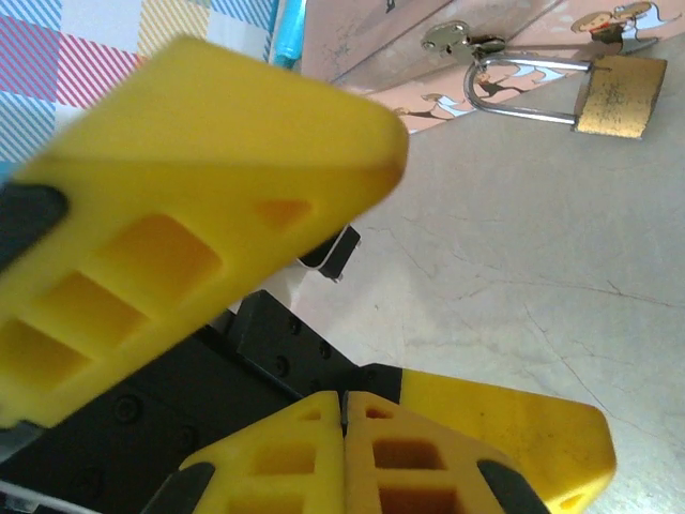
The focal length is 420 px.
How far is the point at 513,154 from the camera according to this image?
22.6 cm

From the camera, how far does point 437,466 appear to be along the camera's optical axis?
2.67 inches

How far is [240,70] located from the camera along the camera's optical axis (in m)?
0.049

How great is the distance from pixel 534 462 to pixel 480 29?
0.502ft

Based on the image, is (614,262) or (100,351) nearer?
(100,351)

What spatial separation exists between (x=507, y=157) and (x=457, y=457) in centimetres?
20.0

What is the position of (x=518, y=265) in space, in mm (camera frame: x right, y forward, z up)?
(94, 218, -3)

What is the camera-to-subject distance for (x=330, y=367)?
0.143 metres

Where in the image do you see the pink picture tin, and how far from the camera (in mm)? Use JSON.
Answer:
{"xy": [407, 48], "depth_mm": 180}

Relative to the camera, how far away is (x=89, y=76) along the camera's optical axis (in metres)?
0.559

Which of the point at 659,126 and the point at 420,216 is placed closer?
the point at 659,126

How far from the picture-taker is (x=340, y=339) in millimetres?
363

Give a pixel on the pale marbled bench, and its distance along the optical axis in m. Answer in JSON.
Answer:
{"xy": [515, 278], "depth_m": 0.219}

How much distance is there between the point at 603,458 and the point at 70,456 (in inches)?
4.34

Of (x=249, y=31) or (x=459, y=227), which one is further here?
(x=249, y=31)

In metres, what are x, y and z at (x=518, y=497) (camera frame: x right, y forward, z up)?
(0.024, 0.055, -0.032)

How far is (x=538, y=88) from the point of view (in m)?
0.215

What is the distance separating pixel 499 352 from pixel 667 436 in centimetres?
7.9

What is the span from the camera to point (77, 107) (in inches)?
22.25
